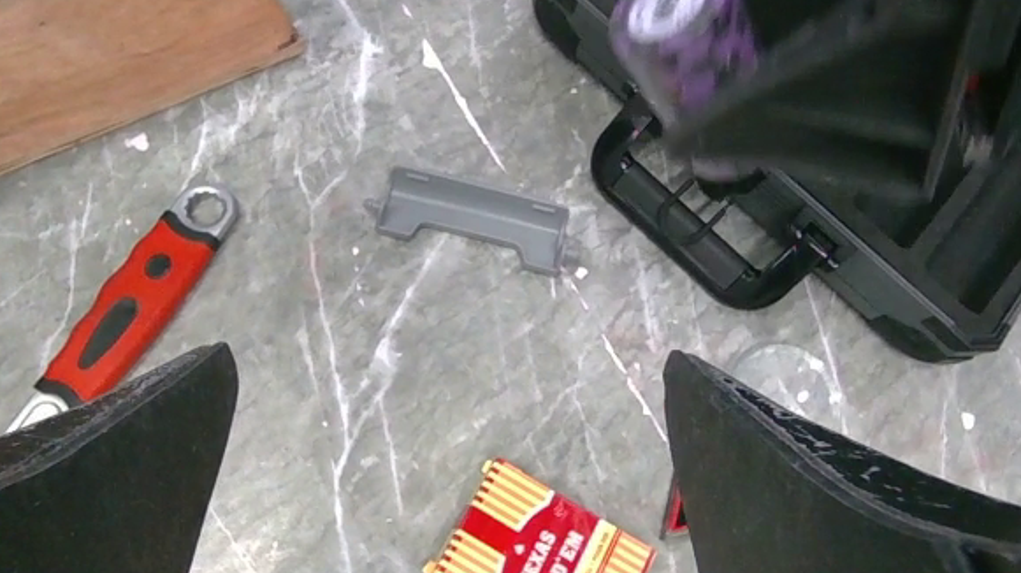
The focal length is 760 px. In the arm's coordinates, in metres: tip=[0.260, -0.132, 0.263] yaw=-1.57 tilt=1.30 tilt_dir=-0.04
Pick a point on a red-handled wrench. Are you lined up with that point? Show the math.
Red-handled wrench: pixel (113, 315)
Going straight down, the gripper lands at: (387, 507)
Error right in the picture ~ -0.140 m
Error up in the picture ~ 0.084 m
Picture right, in the arm's axes = (cos(yaw), sin(yaw)) = (cos(-1.57), sin(-1.57)) = (0.001, -1.000)
Picture up, in the arm's axes = (-sin(yaw), cos(yaw)) = (1.000, 0.001)
Move = error right * picture right + error up * picture up = -0.140 * (0.001, -1.000) + 0.084 * (1.000, 0.001) = (0.084, 0.140) m
Target = tip + move = (0.260, -0.132) + (0.084, 0.140) = (0.344, 0.008) m
Distance to move = sqrt(0.084**2 + 0.140**2) = 0.163 m
Lined up (within 0.02 m)? 0.163 >= 0.02, so no
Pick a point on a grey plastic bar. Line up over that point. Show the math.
Grey plastic bar: pixel (473, 218)
Going straight down, the gripper lands at: (387, 507)
Error right in the picture ~ 0.039 m
Error up in the picture ~ 0.156 m
Picture right, in the arm's axes = (cos(yaw), sin(yaw)) = (cos(-1.57), sin(-1.57)) = (0.001, -1.000)
Picture up, in the arm's axes = (-sin(yaw), cos(yaw)) = (1.000, 0.001)
Move = error right * picture right + error up * picture up = 0.039 * (0.001, -1.000) + 0.156 * (1.000, 0.001) = (0.156, -0.039) m
Target = tip + move = (0.260, -0.132) + (0.156, -0.039) = (0.416, -0.171) m
Distance to move = sqrt(0.156**2 + (-0.039)**2) = 0.161 m
Lined up to begin with (within 0.02 m)? 0.161 >= 0.02, so no
